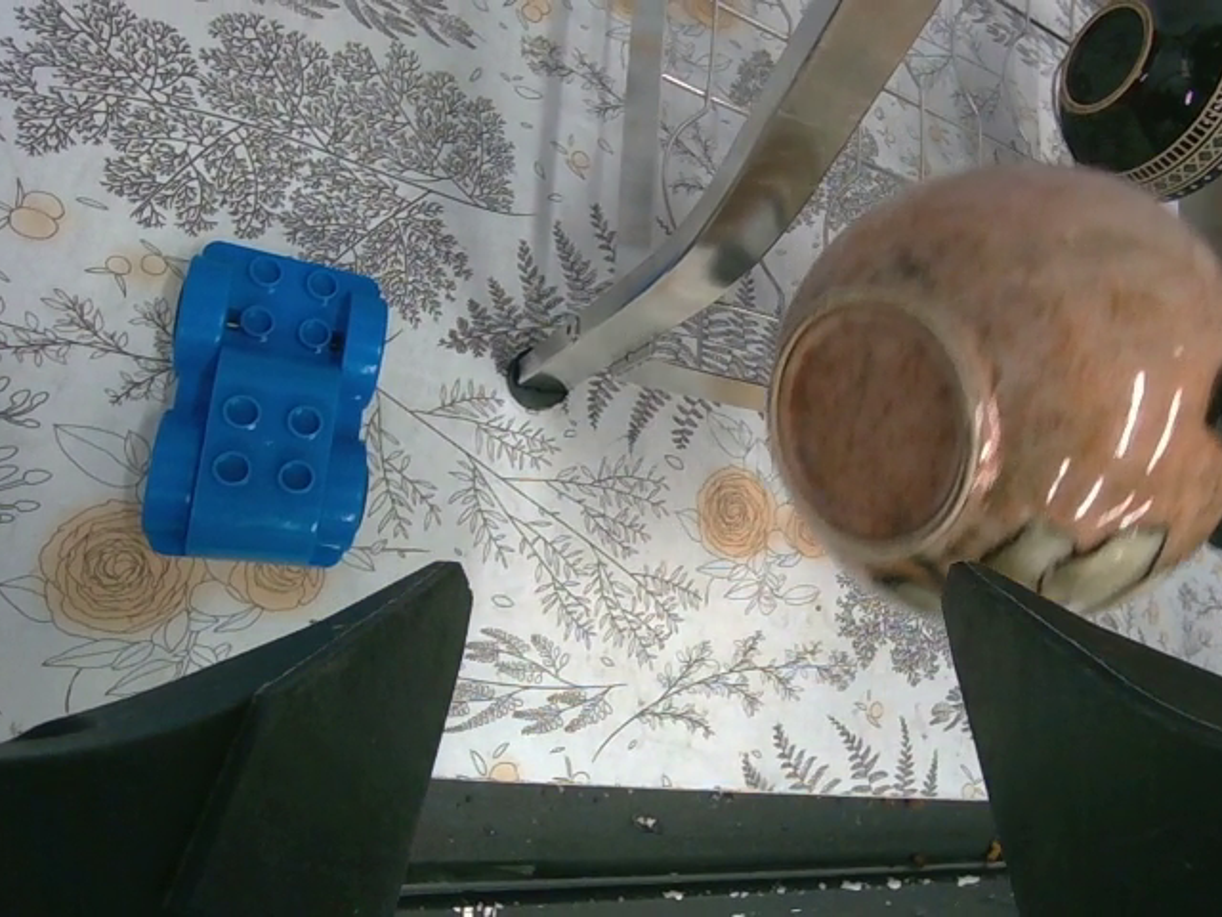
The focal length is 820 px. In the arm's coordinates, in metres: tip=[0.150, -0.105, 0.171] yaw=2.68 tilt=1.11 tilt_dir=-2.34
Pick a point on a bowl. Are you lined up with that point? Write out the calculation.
Bowl: pixel (1175, 65)
Spot straight below the gripper: (468, 578)
Gap right in the picture ≈ 0.281 m
Gap up in the picture ≈ 0.236 m
Picture right, in the arm's axes = (cos(yaw), sin(yaw)) = (cos(2.68), sin(2.68)) = (-0.895, 0.445)
Picture up, in the arm's axes = (-sin(yaw), cos(yaw)) = (-0.445, -0.895)
Move = gap right × picture right + gap up × picture up = 0.281 × (-0.895, 0.445) + 0.236 × (-0.445, -0.895) = (-0.357, -0.086) m
Target = tip + move = (0.150, -0.105) + (-0.357, -0.086) = (-0.207, -0.191) m
Length of the move = √((-0.357)² + (-0.086)²) = 0.367 m
Lined up (within 0.02 m)? 0.367 ≥ 0.02, so no
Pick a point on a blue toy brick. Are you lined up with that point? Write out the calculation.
Blue toy brick: pixel (260, 467)
Spot straight below the gripper: (468, 578)
Gap right in the picture ≈ -0.068 m
Gap up in the picture ≈ 0.030 m
Picture right, in the arm's axes = (cos(yaw), sin(yaw)) = (cos(2.68), sin(2.68)) = (-0.895, 0.445)
Picture up, in the arm's axes = (-sin(yaw), cos(yaw)) = (-0.445, -0.895)
Move = gap right × picture right + gap up × picture up = -0.068 × (-0.895, 0.445) + 0.030 × (-0.445, -0.895) = (0.048, -0.057) m
Target = tip + move = (0.150, -0.105) + (0.048, -0.057) = (0.198, -0.162) m
Length of the move = √(0.048² + (-0.057)²) = 0.075 m
Lined up (within 0.02 m)? 0.075 ≥ 0.02, so no
